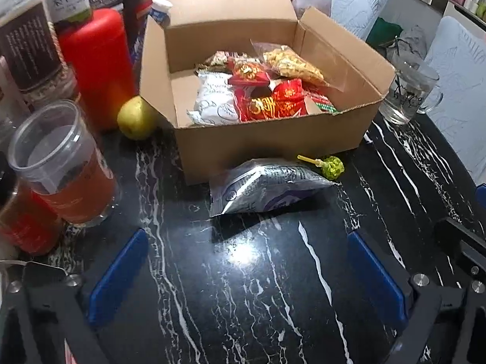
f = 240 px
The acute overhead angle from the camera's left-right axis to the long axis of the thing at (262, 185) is 13°.
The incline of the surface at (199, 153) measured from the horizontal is 88°.
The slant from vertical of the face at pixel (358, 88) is 2°.
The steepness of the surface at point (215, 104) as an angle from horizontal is 23°.
